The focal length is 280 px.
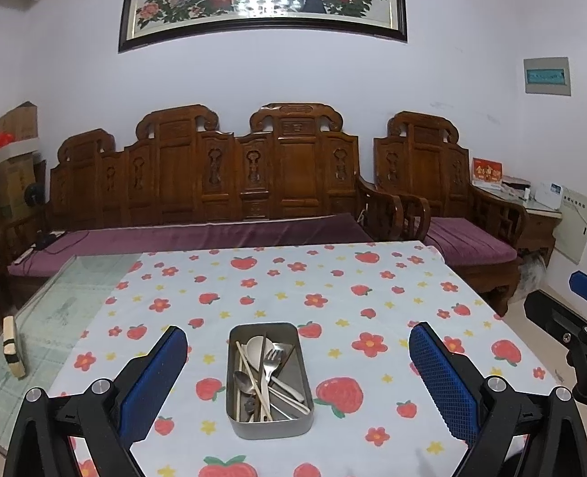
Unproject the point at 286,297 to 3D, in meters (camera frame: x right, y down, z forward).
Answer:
(-0.016, 0.142, 0.659)

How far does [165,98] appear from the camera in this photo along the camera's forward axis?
4.494 ft

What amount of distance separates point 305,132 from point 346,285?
1.059 metres

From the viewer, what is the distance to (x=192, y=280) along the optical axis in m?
0.725

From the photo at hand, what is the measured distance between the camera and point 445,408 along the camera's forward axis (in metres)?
0.072

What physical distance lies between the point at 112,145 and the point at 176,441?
1.723m

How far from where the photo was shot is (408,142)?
4.960 feet

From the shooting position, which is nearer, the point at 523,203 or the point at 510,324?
the point at 510,324

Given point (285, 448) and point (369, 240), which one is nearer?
point (285, 448)

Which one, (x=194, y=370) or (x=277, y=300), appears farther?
(x=277, y=300)

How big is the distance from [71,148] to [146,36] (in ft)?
2.886

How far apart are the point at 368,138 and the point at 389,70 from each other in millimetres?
472

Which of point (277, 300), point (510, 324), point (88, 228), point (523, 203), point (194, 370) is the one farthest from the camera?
point (88, 228)

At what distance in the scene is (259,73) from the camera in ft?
4.502

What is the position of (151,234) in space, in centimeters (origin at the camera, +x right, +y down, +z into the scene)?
(-75.7, -2.7, 133.6)

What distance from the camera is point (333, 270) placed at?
0.777 meters

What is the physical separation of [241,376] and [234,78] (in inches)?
59.83

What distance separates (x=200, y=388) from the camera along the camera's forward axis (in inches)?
15.84

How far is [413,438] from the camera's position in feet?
0.994

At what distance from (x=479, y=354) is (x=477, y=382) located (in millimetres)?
527

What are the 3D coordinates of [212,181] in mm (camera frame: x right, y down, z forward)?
(-455, -322, 1485)

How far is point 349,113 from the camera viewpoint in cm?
148.6

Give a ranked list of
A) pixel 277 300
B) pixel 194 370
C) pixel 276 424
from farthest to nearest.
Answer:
pixel 277 300 → pixel 194 370 → pixel 276 424
